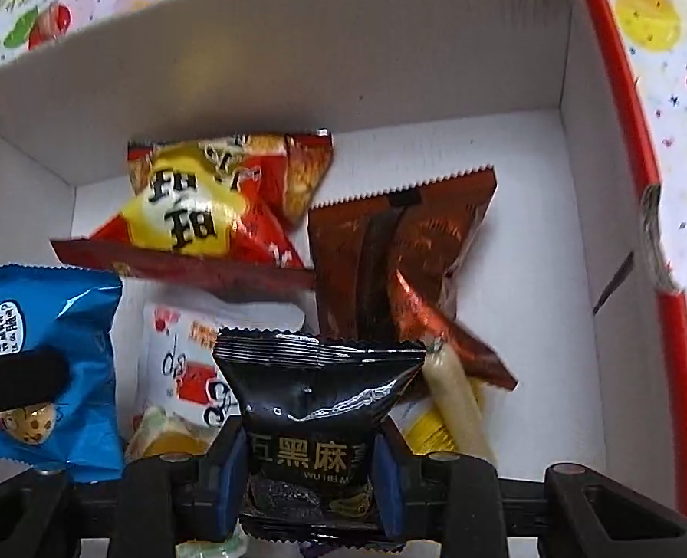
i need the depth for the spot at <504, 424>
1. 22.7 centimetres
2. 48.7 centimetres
1
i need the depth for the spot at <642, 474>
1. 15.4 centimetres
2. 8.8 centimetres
1
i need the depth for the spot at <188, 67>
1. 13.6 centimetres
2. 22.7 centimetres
2
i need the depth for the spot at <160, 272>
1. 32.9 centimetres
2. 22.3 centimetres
2
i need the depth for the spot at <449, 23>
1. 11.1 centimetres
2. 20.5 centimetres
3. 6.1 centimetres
2
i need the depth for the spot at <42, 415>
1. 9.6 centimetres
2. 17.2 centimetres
2
